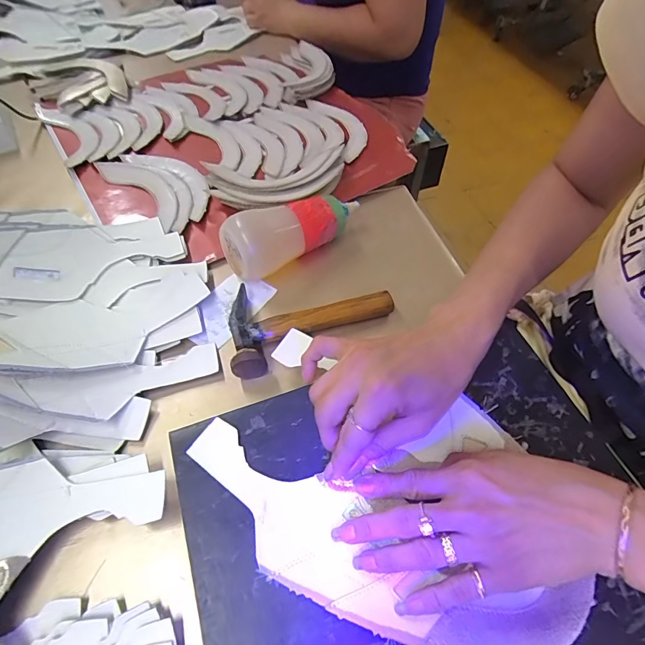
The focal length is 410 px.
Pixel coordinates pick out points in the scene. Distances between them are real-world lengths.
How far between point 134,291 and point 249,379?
0.146 metres

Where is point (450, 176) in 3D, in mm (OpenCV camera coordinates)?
(533, -608, 1693)

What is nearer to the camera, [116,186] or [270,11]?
[116,186]

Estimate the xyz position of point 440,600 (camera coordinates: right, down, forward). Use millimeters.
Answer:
(66, 157, 229)

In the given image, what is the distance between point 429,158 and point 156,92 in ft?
2.153

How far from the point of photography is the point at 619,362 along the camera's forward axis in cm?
29.1

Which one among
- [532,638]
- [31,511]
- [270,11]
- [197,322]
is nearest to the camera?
[532,638]

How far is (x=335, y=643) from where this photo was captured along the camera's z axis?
0.236 metres

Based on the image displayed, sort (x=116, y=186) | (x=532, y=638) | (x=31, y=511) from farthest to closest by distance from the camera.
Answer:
(x=116, y=186)
(x=31, y=511)
(x=532, y=638)

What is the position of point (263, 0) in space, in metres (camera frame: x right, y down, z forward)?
(-0.106, -0.580, 0.729)

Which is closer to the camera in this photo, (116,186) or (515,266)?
(515,266)

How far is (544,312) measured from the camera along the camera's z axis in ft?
1.335

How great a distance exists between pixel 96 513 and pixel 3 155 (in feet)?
1.632

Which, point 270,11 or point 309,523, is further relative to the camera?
point 270,11

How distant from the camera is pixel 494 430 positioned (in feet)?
0.969

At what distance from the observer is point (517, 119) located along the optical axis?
74.77 inches

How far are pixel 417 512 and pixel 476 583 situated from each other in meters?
0.047

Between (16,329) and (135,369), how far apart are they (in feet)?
0.331

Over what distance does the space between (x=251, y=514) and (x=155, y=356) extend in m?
0.167

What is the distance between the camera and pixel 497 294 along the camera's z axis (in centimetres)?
29.6

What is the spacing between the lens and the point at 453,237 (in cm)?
146.9

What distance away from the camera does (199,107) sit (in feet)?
1.907

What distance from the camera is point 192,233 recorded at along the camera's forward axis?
45.0 cm
